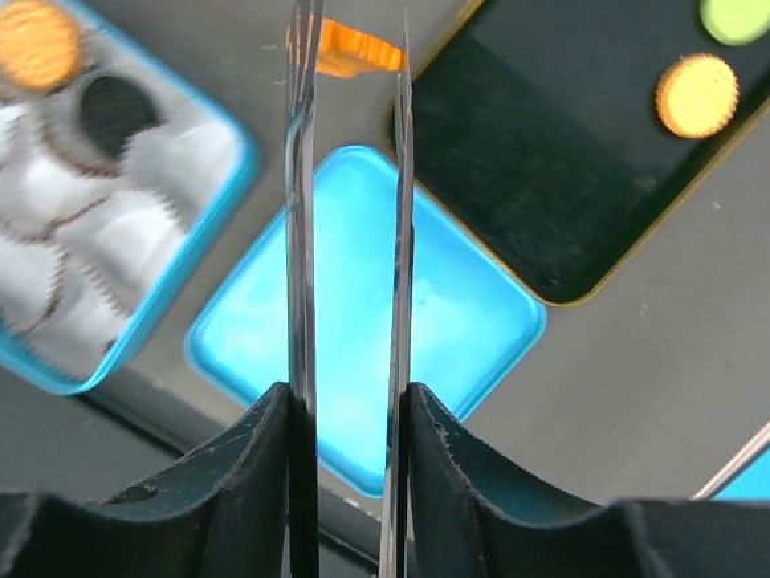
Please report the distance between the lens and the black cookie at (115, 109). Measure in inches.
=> 11.9 inches
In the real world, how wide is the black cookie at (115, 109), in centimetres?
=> 4.2 centimetres
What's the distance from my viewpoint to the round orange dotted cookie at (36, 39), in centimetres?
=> 29.5 centimetres
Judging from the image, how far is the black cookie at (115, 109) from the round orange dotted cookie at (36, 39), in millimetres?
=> 56 millimetres
